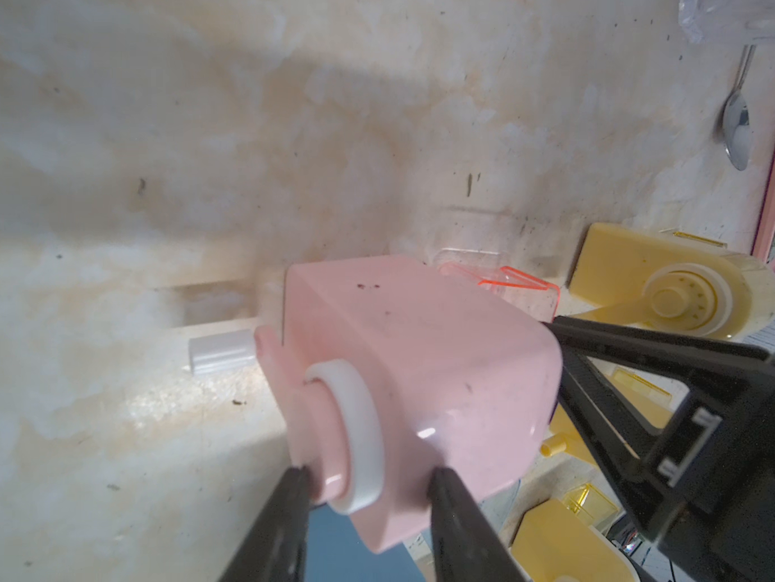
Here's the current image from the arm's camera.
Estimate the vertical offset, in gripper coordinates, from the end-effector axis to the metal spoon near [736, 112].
Up by 5 centimeters
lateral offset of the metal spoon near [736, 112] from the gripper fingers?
Right by 29 centimeters
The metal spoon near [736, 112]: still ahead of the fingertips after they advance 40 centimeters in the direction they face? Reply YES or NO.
NO
